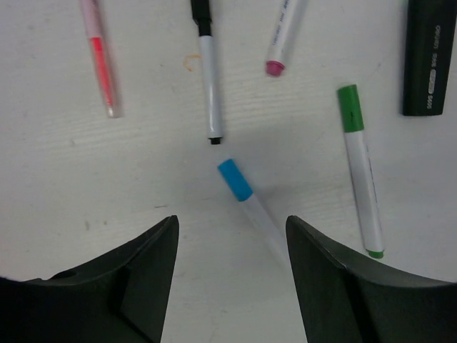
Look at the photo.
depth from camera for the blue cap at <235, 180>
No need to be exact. 0.20 meters
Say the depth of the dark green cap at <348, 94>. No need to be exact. 0.18 meters
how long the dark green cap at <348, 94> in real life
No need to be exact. 0.03 meters
